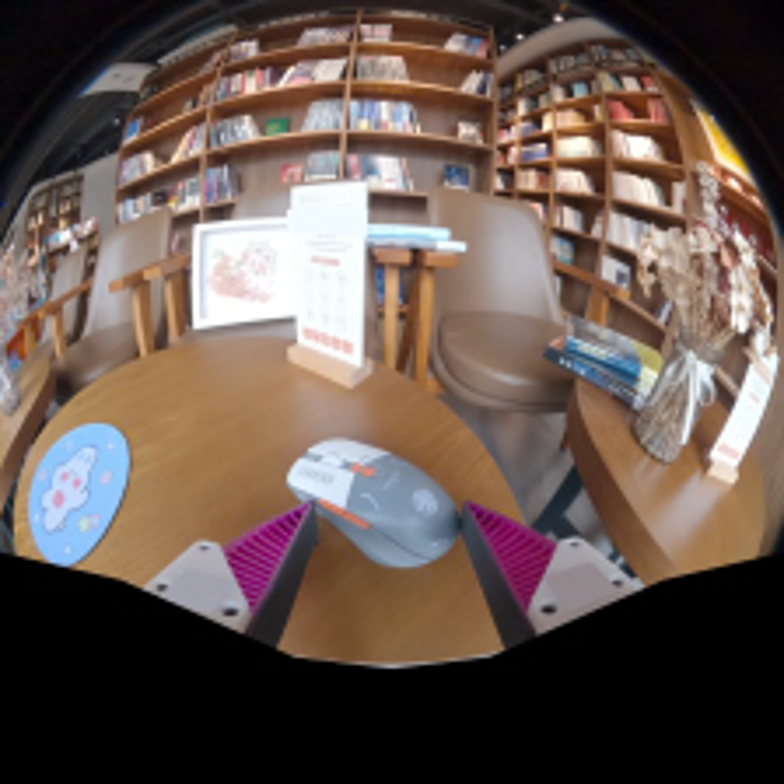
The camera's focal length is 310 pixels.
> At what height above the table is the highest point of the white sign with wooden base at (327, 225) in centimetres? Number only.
20.4
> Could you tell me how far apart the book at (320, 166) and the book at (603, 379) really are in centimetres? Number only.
172.0
